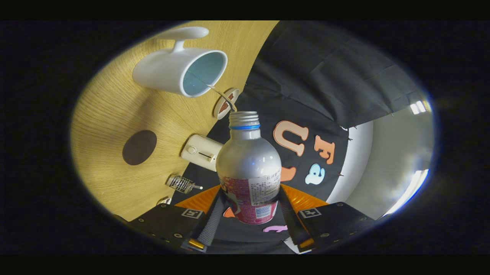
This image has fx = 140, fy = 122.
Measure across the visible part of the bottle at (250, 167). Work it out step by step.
True size: about 5.5 cm
Edges: (215, 164), (280, 170)
Apparent size = sqrt((280 - 215)^2 + (170 - 164)^2) = 65 px
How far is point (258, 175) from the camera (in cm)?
10.0
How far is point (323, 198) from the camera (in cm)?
92.4
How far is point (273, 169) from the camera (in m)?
0.106
